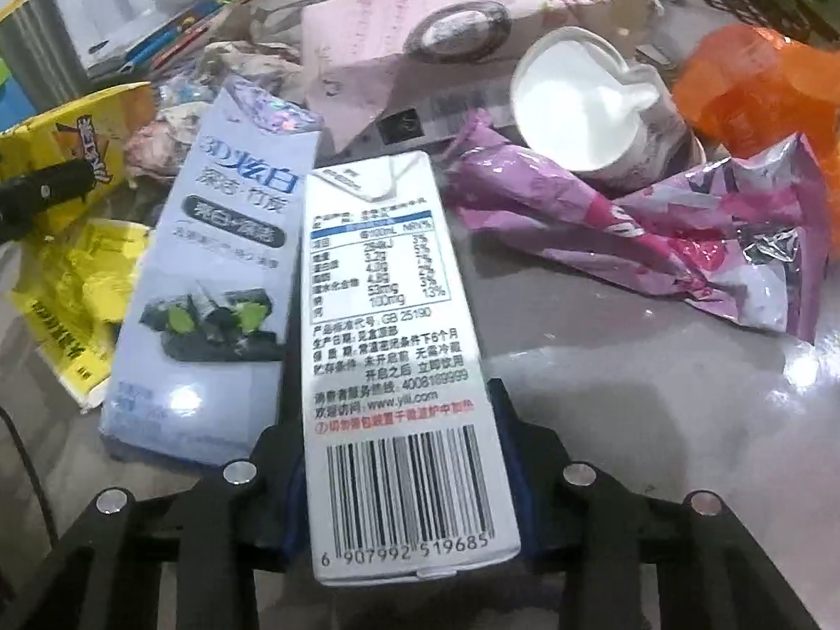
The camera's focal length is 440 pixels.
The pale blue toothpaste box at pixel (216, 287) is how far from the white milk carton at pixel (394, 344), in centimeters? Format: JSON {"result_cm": 5.8}
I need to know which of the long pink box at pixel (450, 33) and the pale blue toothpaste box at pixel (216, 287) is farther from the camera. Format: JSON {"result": "long pink box"}
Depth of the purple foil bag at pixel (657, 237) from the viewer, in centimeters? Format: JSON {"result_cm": 13.0}
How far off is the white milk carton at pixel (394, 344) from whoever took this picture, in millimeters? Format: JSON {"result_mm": 93}
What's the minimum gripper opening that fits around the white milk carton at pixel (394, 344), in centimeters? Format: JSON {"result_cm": 3.9}
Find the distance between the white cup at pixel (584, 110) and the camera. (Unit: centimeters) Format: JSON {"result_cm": 12.2}
